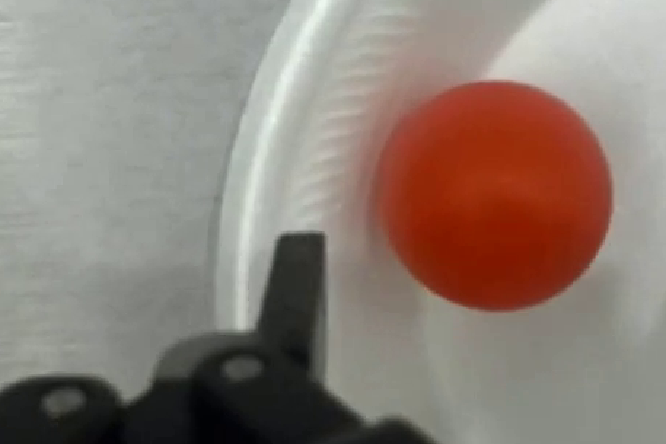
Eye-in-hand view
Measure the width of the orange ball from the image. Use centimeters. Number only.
3.9

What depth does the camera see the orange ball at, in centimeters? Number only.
17.4

